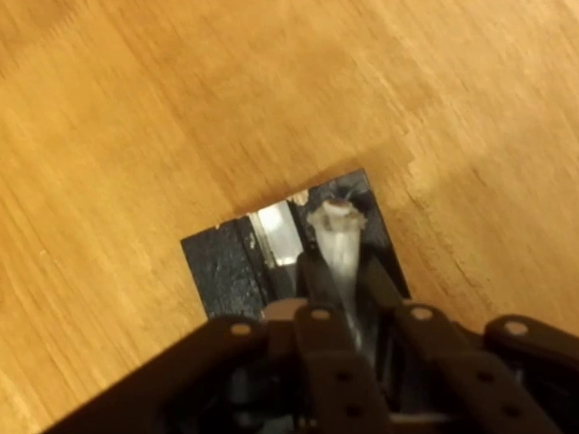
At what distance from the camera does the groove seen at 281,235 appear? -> 7.5 inches.
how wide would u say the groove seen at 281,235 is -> 0.6 inches.
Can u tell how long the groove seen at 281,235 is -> 0.8 inches.
